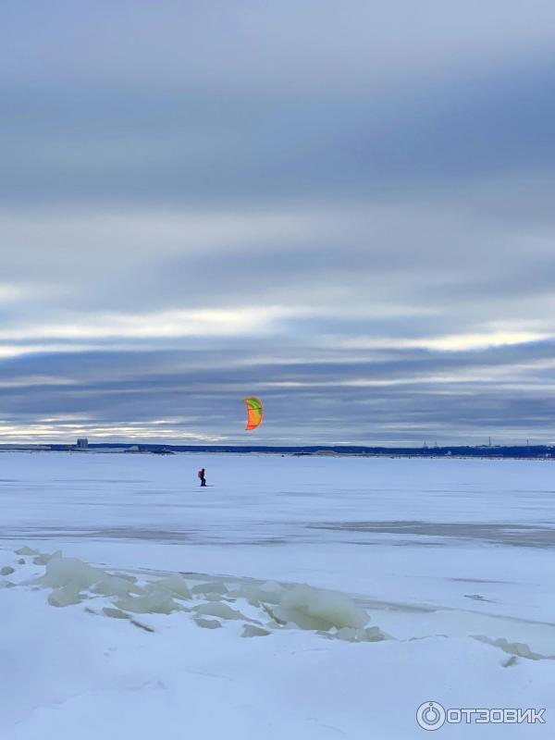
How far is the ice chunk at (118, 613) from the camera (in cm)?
1149.2
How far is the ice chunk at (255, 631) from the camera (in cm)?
1096.1
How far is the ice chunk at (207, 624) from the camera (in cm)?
1131.2
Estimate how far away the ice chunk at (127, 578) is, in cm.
1476.6
